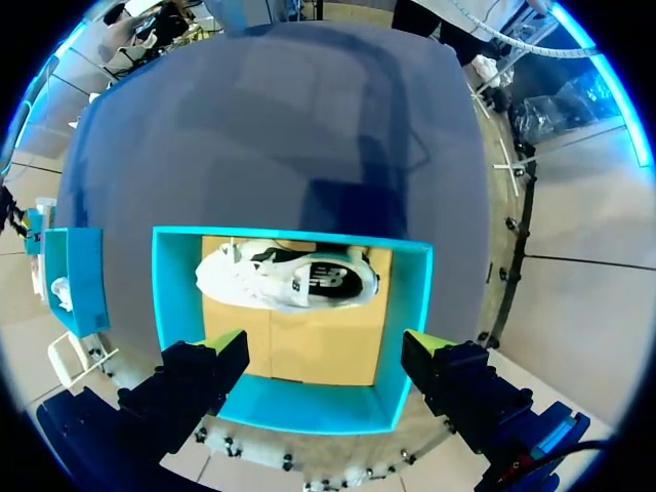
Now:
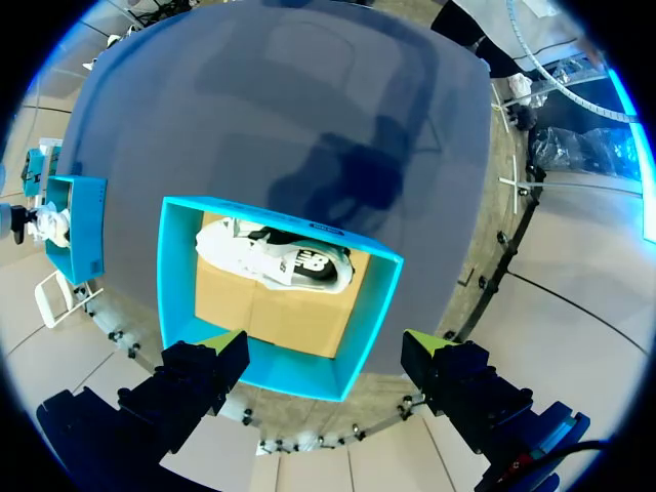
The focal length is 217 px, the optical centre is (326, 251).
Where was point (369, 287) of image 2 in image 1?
[398, 293]
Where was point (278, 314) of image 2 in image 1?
[301, 347]
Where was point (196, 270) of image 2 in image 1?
[202, 309]
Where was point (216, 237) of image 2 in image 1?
[216, 266]
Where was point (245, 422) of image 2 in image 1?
[286, 468]
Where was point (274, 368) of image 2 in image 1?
[307, 408]
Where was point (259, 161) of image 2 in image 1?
[252, 183]
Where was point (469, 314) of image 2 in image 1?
[498, 309]
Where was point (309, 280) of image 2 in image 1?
[329, 299]
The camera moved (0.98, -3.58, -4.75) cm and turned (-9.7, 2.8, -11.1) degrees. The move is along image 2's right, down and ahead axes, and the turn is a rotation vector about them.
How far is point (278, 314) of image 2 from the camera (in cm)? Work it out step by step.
Same point in image 1: (301, 347)
Lens distortion: too large to triangulate
Estimated depth ≈ 44.7 cm
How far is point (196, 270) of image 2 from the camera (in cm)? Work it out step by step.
Same point in image 1: (202, 309)
Lens distortion: too large to triangulate
Estimated depth ≈ 41.9 cm
